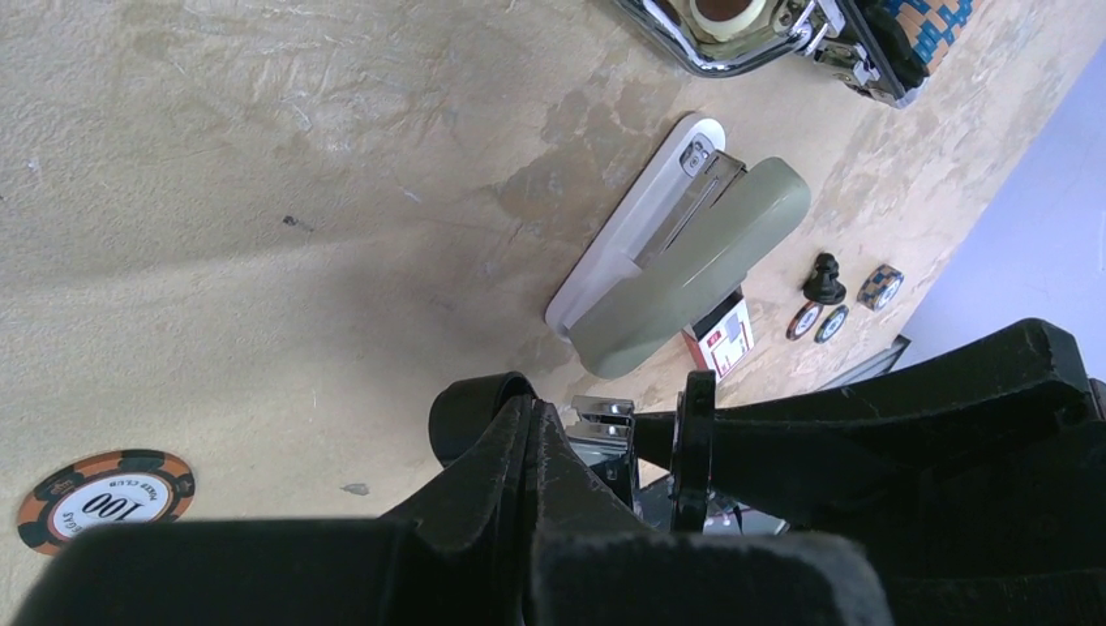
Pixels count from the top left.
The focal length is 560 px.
Prompt: Does the stapler at x=708, y=211 have a width larger than 2.8 centimetres?
Response: Yes

Prompt: Could you work out the distance between the chip at x=124, y=485 and the stapler at x=708, y=211? Round it. Write numbers in words.
Response: Twenty centimetres

Prompt: How long is the stapler at x=708, y=211 physically? Round it. Write numbers in words.
Response: Nine centimetres

